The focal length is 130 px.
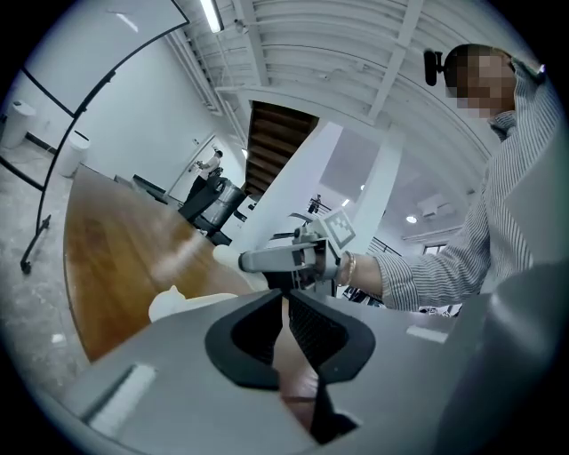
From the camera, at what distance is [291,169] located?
1.42m

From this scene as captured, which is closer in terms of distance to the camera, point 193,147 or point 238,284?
point 238,284

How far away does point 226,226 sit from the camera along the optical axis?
2.08 meters

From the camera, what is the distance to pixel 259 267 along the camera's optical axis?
6.92 inches

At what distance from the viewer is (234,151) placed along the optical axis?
397.0 centimetres

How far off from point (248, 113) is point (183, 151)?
1.83 metres

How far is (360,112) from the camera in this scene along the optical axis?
1.24 m

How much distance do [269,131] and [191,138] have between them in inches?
78.59

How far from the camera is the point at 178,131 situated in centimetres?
215.5

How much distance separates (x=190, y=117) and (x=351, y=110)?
3305 mm

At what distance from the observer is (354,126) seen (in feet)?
4.67

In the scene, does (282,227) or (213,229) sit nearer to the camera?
(282,227)

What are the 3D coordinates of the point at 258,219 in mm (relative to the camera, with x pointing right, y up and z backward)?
(-273, 62, -1344)

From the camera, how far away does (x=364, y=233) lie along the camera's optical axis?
99.7 cm

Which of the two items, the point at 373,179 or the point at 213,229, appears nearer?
the point at 373,179

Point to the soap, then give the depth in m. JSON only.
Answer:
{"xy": [179, 301], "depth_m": 0.147}

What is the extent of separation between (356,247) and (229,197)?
222.8cm

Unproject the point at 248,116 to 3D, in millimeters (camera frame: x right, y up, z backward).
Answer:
(-757, 2264, -2273)
